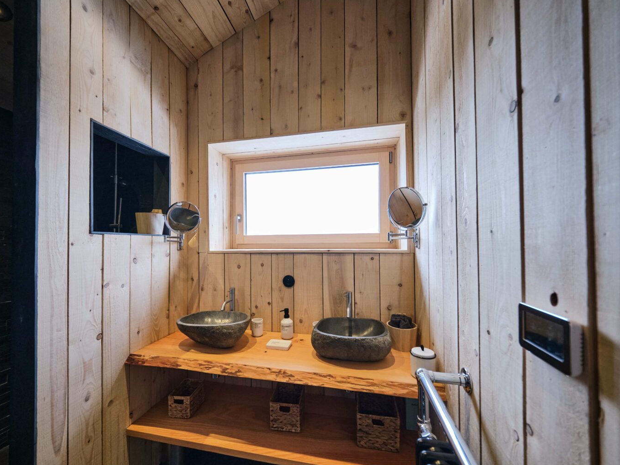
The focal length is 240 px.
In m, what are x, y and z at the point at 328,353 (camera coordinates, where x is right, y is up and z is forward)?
(0.08, -0.54, 1.08)

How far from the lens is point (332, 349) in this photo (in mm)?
1063

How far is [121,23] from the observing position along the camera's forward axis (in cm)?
117

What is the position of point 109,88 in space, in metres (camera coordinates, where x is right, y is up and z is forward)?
(-0.95, 0.68, 1.10)

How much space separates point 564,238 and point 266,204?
5.38 ft

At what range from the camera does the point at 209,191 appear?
1.60m

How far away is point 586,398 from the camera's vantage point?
34 centimetres

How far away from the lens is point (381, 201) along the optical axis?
1663 millimetres

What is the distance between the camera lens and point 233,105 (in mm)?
1559

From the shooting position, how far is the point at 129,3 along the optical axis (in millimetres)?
1204

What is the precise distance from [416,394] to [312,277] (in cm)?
74

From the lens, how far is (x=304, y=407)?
1.27m

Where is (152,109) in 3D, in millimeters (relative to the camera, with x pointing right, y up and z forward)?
(-901, 699, 1343)

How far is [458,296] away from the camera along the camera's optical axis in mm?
770

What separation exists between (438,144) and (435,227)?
319 mm

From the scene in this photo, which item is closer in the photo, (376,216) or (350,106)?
(350,106)

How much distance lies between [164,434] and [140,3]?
2.14 m

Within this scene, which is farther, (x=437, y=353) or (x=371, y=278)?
(x=371, y=278)

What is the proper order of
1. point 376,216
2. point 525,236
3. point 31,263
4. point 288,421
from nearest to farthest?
point 525,236 → point 31,263 → point 288,421 → point 376,216

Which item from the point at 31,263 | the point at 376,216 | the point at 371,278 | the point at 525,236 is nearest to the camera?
the point at 525,236

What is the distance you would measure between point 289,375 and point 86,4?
181cm

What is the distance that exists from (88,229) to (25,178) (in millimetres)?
258
